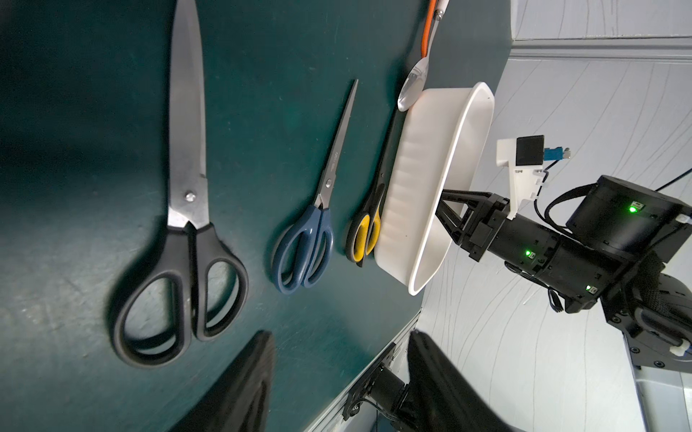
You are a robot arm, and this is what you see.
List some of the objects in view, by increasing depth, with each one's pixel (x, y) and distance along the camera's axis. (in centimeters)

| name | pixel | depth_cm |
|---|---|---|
| black-handled scissors | [191, 244] | 12.7 |
| blue-handled scissors | [313, 232] | 19.3 |
| white plastic container | [444, 134] | 23.8 |
| metal spoon | [414, 84] | 24.5 |
| yellow and black scissors | [362, 238] | 26.7 |

